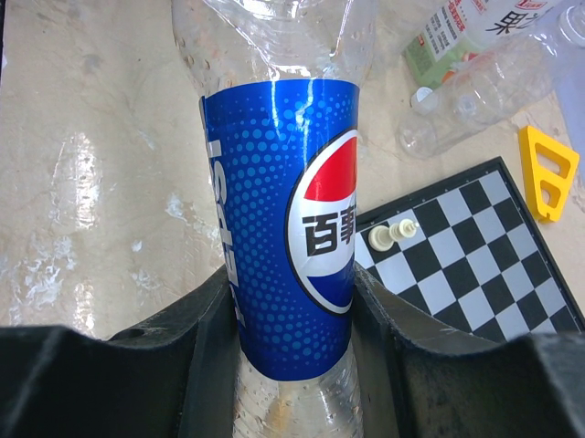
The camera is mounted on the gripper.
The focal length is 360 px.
[request] What's the blue label at column 283, row 136's width? In centimeters, please. Tell me briefly.
[reply] The blue label at column 283, row 136: about 3.9 cm.
[request] Compute the real length of the blue label at column 283, row 136. In centimeters, please. Tell me briefly.
[reply] Around 8.5 cm long.
[request] I'd like the distance from the camera to the chessboard at column 476, row 268. In centimeters, please. Tell me briefly.
[reply] Looks like 39.3 cm.
[request] What's the depth to the blue label at column 283, row 136? In centimeters, please. Tell me briefly.
[reply] It's roughly 8.7 cm from the lens.
